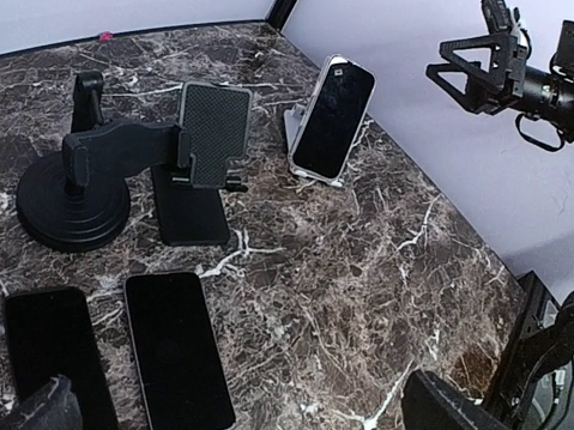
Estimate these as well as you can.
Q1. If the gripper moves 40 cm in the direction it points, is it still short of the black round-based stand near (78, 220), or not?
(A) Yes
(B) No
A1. B

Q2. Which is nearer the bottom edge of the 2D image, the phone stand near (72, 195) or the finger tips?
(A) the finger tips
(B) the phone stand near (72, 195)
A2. A

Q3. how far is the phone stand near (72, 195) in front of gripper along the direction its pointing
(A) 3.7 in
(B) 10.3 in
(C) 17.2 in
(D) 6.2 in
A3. B

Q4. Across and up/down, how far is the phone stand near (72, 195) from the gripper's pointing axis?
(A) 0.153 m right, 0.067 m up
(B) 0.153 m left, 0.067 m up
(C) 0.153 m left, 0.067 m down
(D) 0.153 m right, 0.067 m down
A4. C

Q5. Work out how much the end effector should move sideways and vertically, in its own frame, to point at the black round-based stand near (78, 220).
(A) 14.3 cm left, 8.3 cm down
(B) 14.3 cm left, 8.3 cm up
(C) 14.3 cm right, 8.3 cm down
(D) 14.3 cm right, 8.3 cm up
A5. A

